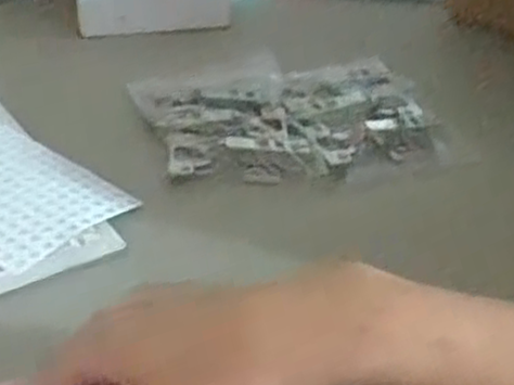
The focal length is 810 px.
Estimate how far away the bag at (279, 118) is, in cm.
69.9
